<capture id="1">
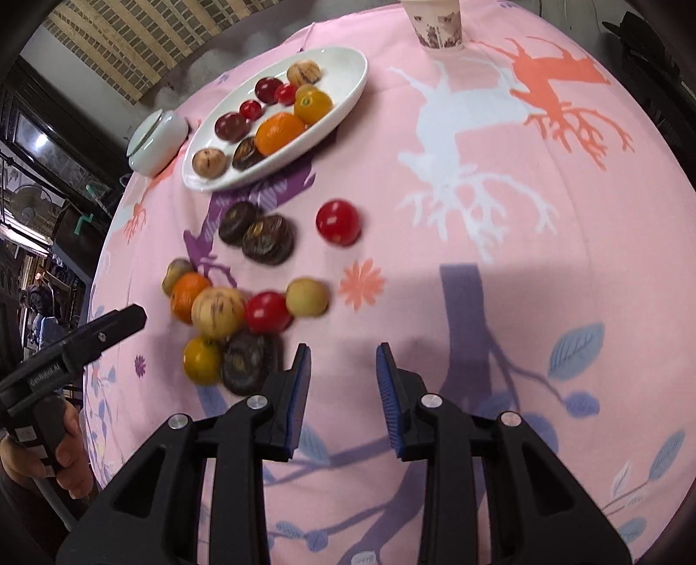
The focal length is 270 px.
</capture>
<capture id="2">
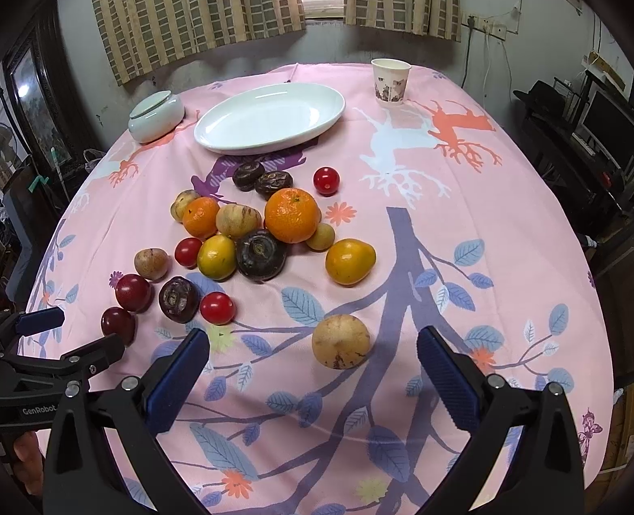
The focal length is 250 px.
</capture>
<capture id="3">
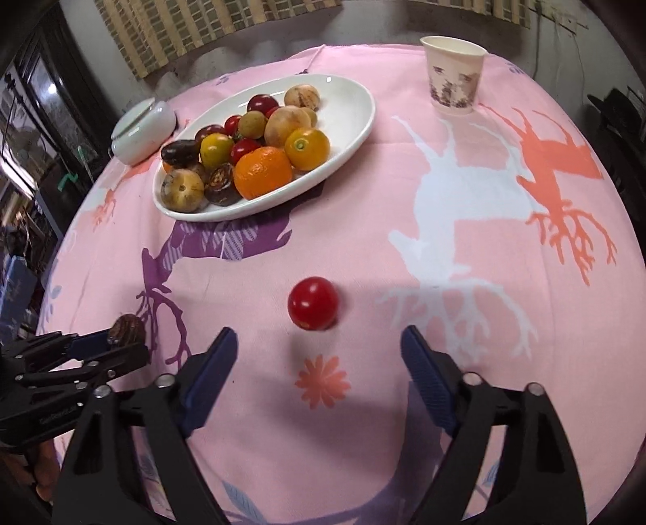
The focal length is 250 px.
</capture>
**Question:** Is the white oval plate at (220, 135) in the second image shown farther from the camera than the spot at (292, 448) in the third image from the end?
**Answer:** yes

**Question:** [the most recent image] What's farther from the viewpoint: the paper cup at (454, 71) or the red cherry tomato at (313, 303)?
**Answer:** the paper cup

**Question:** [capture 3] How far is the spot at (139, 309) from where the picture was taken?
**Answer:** ~191 mm

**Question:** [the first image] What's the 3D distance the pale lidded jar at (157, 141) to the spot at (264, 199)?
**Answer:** ~321 mm

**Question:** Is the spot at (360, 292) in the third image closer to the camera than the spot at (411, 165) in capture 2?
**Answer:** yes

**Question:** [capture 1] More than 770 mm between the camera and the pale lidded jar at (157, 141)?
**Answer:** no

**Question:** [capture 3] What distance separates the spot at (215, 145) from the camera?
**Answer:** ~208 mm

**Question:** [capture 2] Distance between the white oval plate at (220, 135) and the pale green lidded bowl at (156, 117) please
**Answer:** ~192 mm

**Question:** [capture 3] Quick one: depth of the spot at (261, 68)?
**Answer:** ~389 mm

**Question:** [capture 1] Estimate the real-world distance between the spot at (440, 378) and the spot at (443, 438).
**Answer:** ~84 mm

